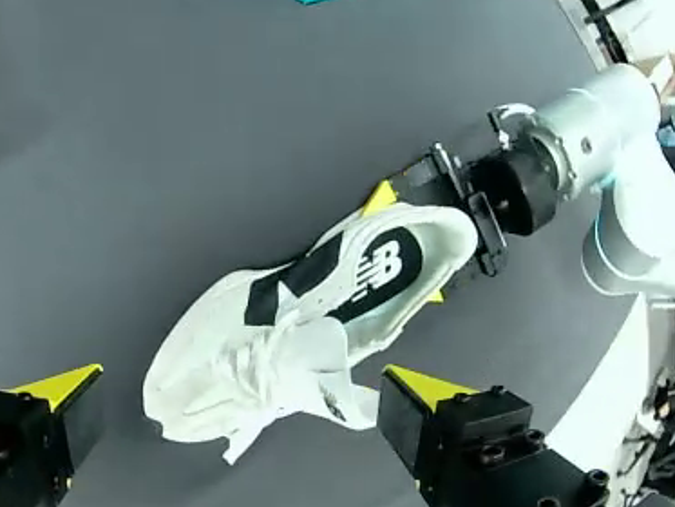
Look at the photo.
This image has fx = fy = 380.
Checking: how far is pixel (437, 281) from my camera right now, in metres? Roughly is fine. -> 0.30
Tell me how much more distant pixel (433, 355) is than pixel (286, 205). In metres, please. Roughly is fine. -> 0.06
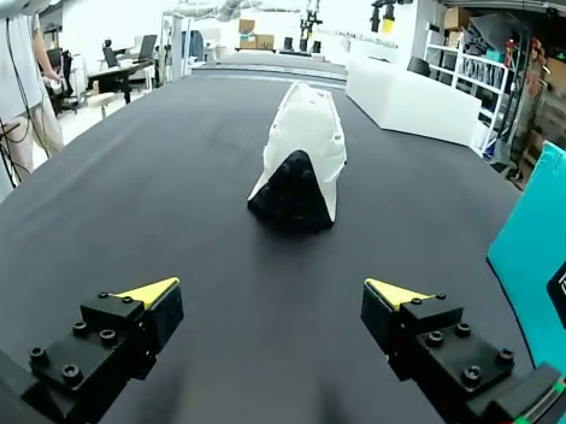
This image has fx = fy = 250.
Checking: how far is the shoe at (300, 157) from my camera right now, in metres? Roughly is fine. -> 0.21
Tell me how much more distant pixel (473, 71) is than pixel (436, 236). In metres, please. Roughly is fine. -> 2.18
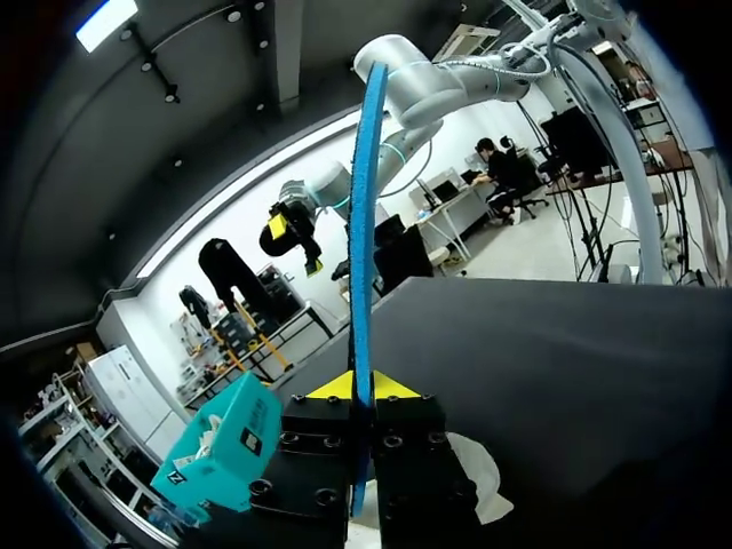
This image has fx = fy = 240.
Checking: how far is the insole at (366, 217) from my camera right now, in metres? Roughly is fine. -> 0.08
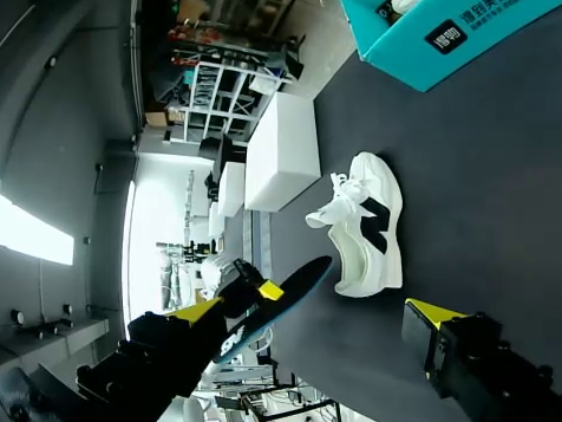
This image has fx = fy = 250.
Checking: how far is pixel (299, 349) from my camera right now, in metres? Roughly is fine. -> 0.79
